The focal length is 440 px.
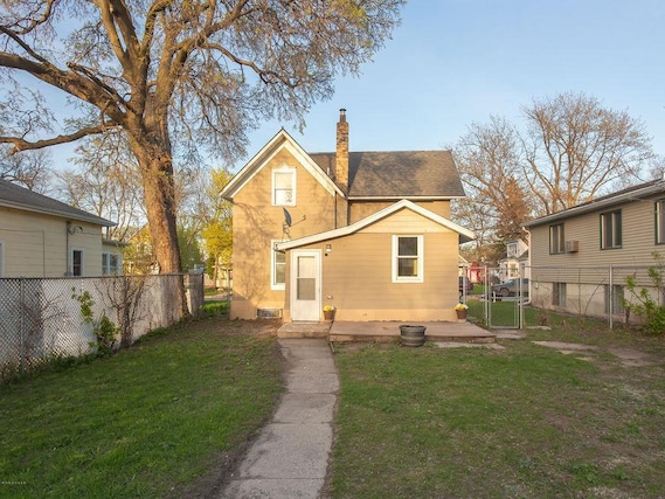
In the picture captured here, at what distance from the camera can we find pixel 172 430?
179 inches

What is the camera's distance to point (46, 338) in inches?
294

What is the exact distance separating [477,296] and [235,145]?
2045 cm

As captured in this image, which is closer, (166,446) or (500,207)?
(166,446)

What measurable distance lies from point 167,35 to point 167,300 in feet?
25.5

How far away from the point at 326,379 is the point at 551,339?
677 centimetres

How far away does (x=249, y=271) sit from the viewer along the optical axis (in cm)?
1581

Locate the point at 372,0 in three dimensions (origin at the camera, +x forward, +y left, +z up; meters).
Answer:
(12.25, -1.09, 6.86)

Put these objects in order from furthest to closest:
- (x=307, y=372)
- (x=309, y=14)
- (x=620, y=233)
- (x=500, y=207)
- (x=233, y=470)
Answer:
1. (x=500, y=207)
2. (x=620, y=233)
3. (x=309, y=14)
4. (x=307, y=372)
5. (x=233, y=470)

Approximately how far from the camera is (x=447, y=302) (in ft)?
41.5

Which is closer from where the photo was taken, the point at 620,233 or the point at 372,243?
the point at 372,243

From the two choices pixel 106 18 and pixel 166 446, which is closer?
pixel 166 446

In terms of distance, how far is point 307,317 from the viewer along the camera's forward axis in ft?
42.2

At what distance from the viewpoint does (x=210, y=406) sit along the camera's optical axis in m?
5.40

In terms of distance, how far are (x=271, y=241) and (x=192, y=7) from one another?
7.52m

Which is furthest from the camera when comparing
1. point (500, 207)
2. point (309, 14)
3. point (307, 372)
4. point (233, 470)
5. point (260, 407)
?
point (500, 207)

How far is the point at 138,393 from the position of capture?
19.7 ft

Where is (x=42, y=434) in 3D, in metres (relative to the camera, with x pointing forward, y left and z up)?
(4.45, 2.91, -1.85)

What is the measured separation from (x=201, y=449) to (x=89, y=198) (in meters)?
38.7

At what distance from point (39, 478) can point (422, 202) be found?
14747mm

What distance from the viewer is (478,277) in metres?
36.7

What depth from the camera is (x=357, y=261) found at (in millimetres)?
12698

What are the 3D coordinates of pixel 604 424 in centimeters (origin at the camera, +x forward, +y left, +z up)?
(495, -303, -195)
